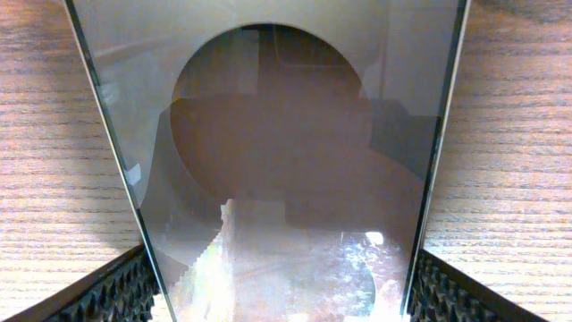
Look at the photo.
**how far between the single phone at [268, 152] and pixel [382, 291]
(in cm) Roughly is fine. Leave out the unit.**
6

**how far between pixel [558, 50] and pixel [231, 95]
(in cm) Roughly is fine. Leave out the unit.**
8

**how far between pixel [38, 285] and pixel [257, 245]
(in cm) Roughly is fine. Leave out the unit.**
8

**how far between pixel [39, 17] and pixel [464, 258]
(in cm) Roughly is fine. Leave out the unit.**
13

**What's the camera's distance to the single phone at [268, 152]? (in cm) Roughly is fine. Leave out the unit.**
8

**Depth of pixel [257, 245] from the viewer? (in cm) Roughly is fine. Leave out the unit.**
9

